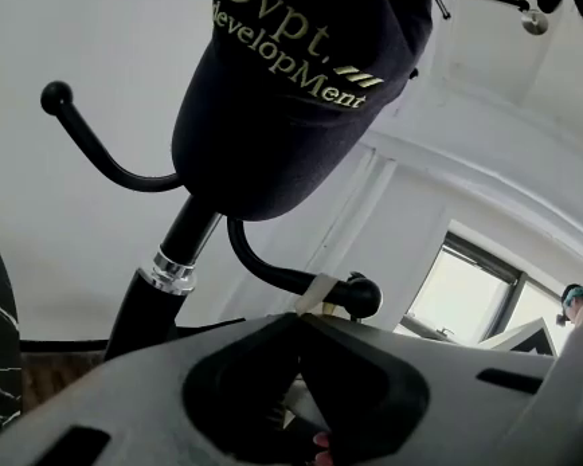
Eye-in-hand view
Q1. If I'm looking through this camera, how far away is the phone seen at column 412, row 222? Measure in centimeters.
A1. This image doesn't seem to have a phone in it.

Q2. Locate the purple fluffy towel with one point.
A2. I can't find the purple fluffy towel in this picture.

